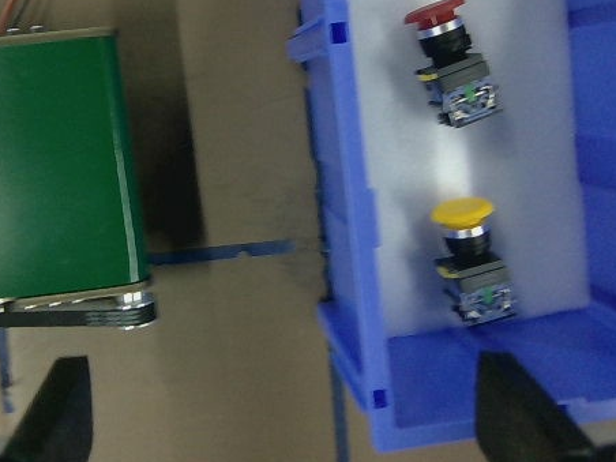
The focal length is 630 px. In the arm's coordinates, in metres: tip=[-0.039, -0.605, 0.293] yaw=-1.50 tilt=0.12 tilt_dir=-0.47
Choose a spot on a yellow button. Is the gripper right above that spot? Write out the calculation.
Yellow button: at (468, 211)
Spot straight below the gripper: (226, 218)
Error right in the image ≈ 0.151 m
Error up in the image ≈ 0.007 m
Image right, in the arm's axes = (cos(yaw), sin(yaw)) = (cos(-1.50), sin(-1.50)) = (0.071, -0.997)
Image up, in the arm's axes = (-sin(yaw), cos(yaw)) = (0.997, 0.071)
Move = error right * image right + error up * image up = 0.151 * (0.071, -0.997) + 0.007 * (0.997, 0.071) = (0.018, -0.150) m
Target = tip + move = (-0.039, -0.605) + (0.018, -0.150) = (-0.021, -0.755) m
Distance to move = sqrt(0.018^2 + (-0.150)^2) = 0.151 m
Lined up (within 0.02 m)? 0.151 >= 0.02, so no
